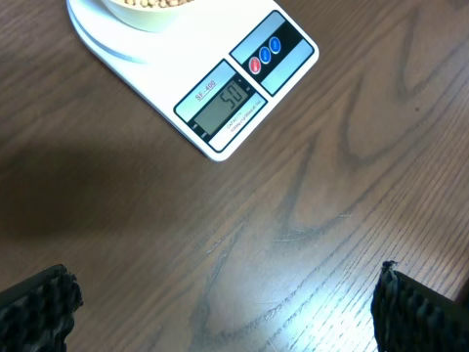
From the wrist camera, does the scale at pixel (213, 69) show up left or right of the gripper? Left, I think.
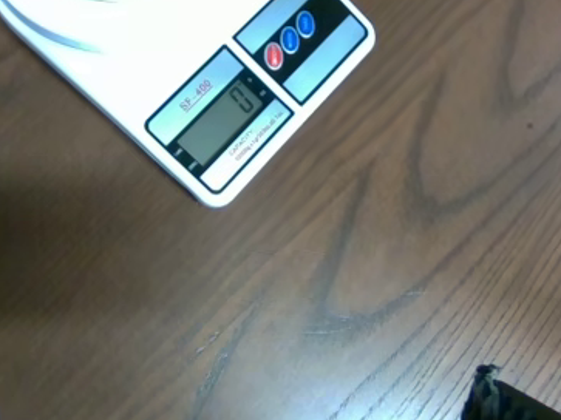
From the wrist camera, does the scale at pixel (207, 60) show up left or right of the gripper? Left, I think.
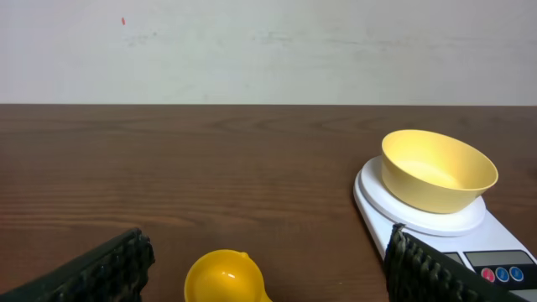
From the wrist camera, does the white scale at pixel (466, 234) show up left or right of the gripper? Right, I think.
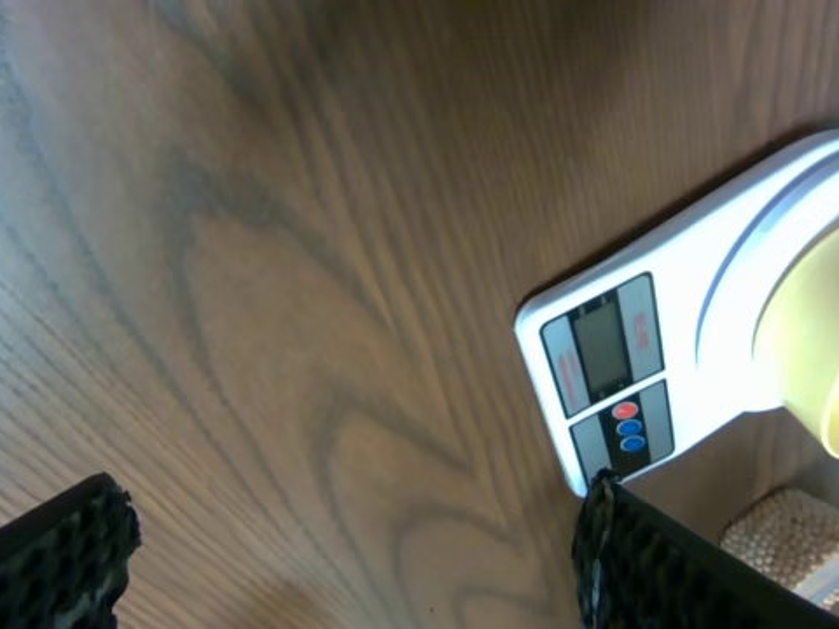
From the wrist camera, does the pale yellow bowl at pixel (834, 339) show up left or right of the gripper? Right, I think.
